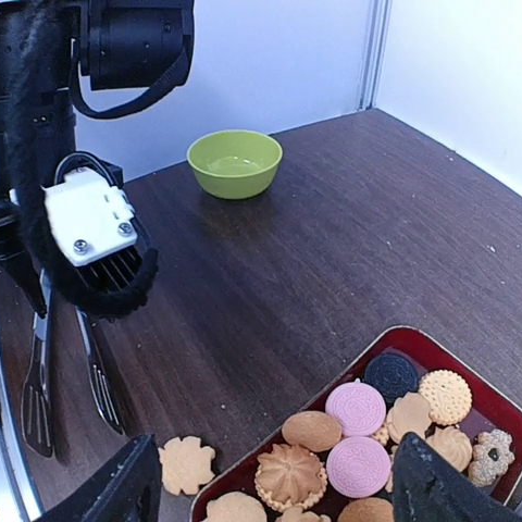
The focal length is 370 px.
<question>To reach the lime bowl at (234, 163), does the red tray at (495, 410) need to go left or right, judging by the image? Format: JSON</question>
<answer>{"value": "left"}</answer>
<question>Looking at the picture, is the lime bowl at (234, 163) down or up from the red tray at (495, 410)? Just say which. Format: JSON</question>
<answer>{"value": "up"}</answer>
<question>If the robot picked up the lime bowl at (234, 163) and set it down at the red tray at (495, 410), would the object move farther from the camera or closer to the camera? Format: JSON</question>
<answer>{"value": "closer"}</answer>
